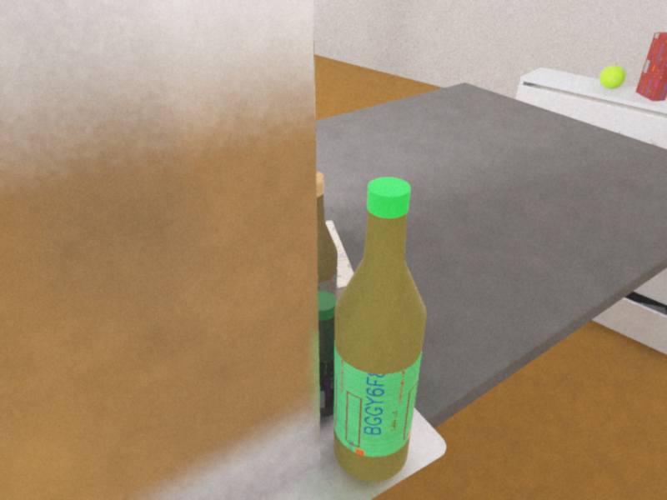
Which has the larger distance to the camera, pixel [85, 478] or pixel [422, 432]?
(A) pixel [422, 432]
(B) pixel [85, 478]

(A) pixel [422, 432]

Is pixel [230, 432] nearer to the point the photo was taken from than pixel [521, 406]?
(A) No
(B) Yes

(B) Yes

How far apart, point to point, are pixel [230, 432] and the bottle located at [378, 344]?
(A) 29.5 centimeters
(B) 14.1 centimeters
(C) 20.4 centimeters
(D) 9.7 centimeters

(B) 14.1 centimeters

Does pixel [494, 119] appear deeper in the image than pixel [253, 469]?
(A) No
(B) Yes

(B) Yes

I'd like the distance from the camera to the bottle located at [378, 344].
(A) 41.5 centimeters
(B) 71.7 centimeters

(A) 41.5 centimeters

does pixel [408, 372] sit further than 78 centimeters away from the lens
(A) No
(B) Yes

(A) No

